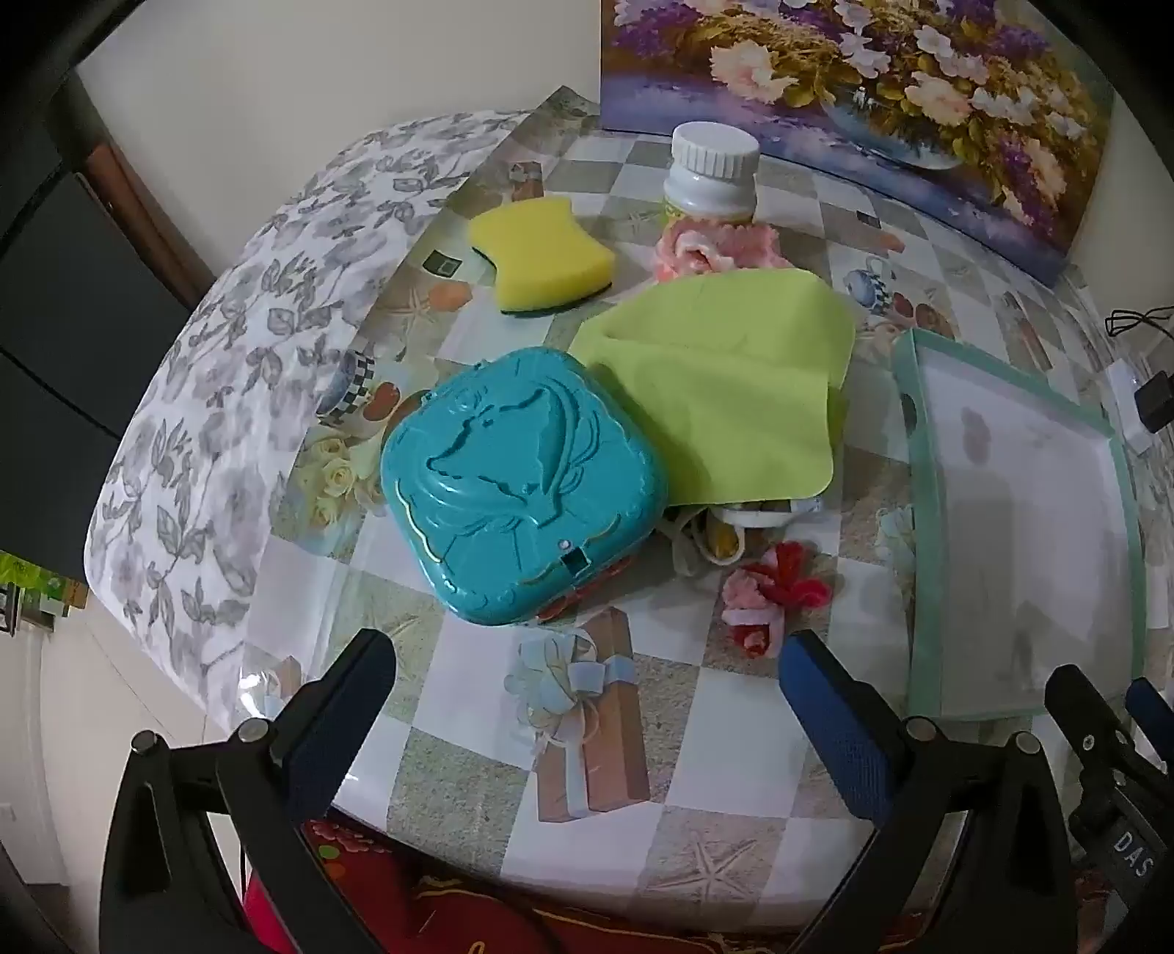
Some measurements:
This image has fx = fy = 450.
The estimated width of the hard teal case is 8 cm.
Seen from the camera, of the yellow-green cloth and the yellow sponge the further one is the yellow sponge.
Measured in 3D, the distance from the yellow sponge @ (548, 263) to the hard teal case @ (519, 481) is 18 cm.
